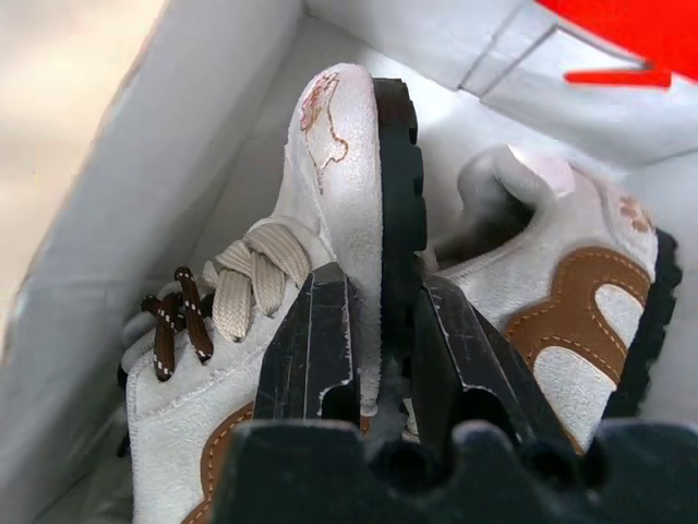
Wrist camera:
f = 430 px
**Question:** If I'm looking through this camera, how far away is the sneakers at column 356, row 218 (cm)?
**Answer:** That's 9 centimetres.

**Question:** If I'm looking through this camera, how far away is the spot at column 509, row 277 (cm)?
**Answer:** That's 11 centimetres.

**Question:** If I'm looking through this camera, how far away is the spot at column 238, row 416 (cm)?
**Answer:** That's 10 centimetres.

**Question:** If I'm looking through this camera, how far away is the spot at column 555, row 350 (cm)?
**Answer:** That's 10 centimetres.

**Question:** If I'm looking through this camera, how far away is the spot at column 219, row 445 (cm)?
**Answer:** That's 10 centimetres.

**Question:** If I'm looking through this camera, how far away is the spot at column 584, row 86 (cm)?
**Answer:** That's 13 centimetres.

